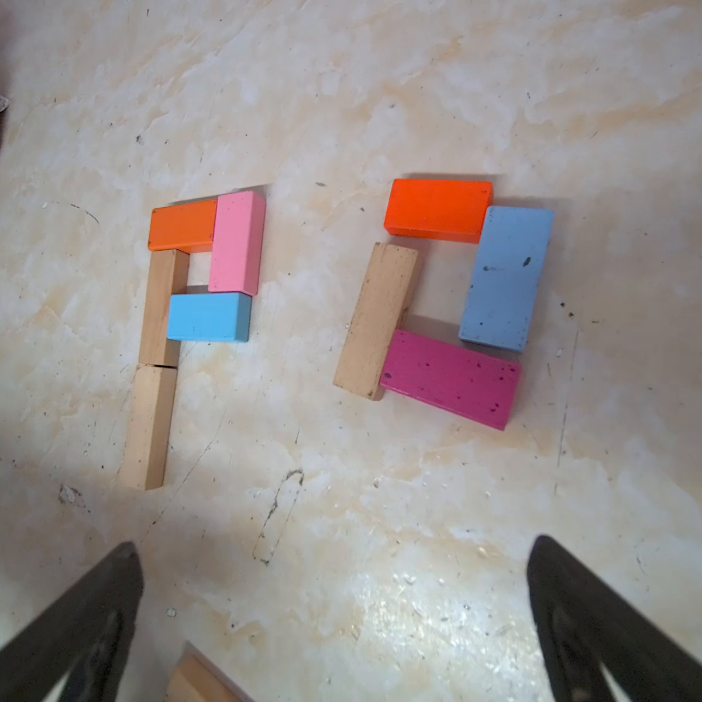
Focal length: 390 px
1. How far is the blue block @ x=516, y=227 from the end of the gripper fingers? Reply in plain English.
I estimate 157 mm.
2. Figure out the distance from the fingertips to the magenta block @ x=461, y=381. Reply in plain English.
I estimate 112 mm.
3. Is the orange block @ x=434, y=208 higher or lower than the gripper's aim point in the wrist camera, and by what distance? Reply in plain English.
Should be 56 mm up.
4. how much further forward from the fingertips to the orange block @ x=434, y=208
Reply in plain English.
144 mm or so.
5. Lateral offset, tool tip to the orange block @ x=434, y=208? Reply in plain English.
Probably 53 mm right.
